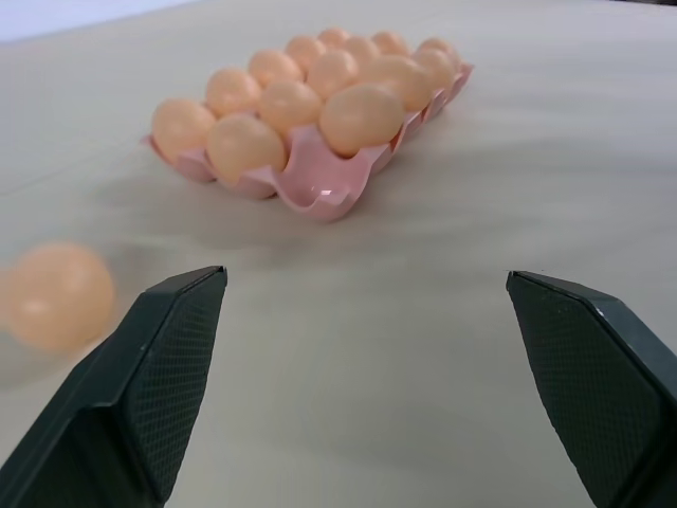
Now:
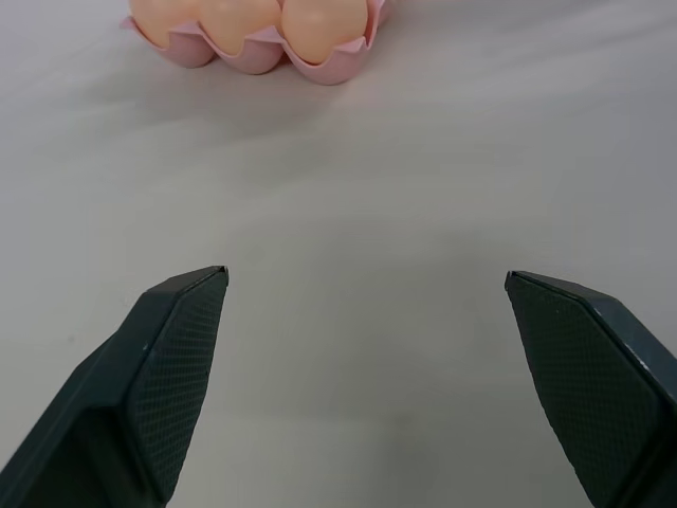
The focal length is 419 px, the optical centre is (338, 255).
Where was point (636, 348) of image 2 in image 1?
on the gripper
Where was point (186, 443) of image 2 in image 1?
on the gripper
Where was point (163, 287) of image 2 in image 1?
on the gripper
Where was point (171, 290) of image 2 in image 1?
on the gripper
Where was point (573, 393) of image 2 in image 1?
on the gripper
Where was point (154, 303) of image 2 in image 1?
on the gripper
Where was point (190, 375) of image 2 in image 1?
on the gripper
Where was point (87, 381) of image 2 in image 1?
on the gripper
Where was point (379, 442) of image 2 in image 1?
out of view
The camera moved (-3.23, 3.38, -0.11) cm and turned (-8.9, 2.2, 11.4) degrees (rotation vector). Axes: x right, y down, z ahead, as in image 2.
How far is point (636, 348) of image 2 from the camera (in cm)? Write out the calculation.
Same point in image 1: it moves with the camera, so can't triangulate
Depth by eye ≈ 6.3 cm
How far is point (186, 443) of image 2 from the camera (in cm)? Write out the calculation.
Same point in image 1: it moves with the camera, so can't triangulate
Depth by eye ≈ 7.5 cm
